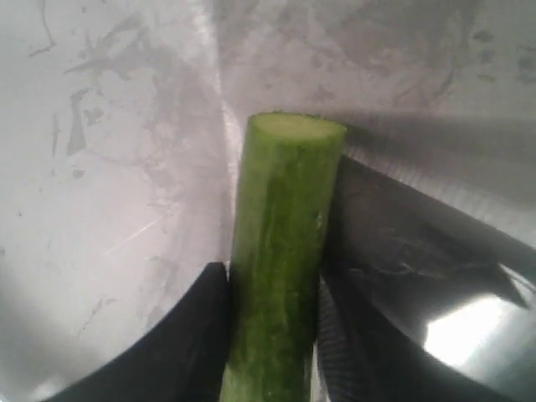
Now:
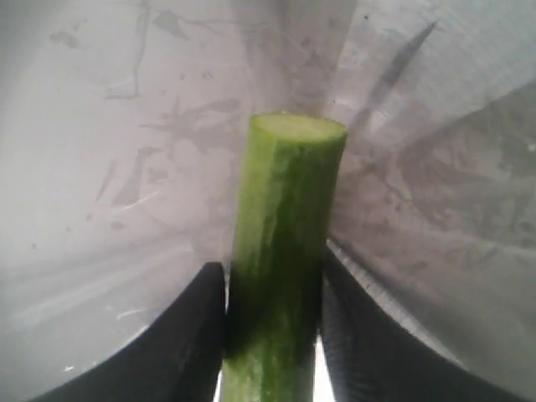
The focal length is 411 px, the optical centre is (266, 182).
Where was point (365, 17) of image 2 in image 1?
out of view
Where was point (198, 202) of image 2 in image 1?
[138, 128]
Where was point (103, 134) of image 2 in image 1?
[37, 92]
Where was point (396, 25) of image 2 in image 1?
out of view
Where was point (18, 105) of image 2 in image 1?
out of view
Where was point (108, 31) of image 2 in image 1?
out of view
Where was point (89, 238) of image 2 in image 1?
[58, 193]
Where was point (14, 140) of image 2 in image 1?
out of view
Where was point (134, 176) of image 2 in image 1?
[75, 123]
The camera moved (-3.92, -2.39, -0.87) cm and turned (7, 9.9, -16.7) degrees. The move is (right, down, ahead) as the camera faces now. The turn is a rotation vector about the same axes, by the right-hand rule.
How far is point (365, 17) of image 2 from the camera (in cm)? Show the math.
In image 1: out of view, so can't triangulate
Estimated depth ≈ 14.4 cm
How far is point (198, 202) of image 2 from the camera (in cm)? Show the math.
In image 1: (138, 128)
Lens distortion: small
Without the rotation = (138, 128) rotated by (-7, -9.9, 16.7) degrees = (74, 129)
Disparity in x = 74 − 198 = -124 px
Pixels from centre = 74 − 266 = -192 px
Depth = (focal length × move right − pixels from centre × move ahead) ÷ disparity = (411 × (-3.92) − (-192) × (-0.87)) ÷ (-124) = (-1611.12 − 167.04) ÷ (-124) = -1778.16 ÷ (-124) = 14.3 cm
